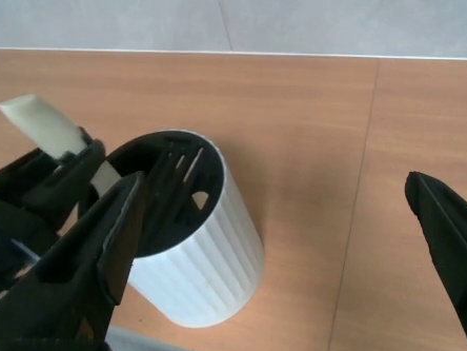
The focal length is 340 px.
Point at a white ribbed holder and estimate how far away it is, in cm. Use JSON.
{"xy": [198, 279], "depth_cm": 33.9}
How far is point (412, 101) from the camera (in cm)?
59.8
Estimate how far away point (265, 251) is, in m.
0.488
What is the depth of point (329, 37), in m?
0.655
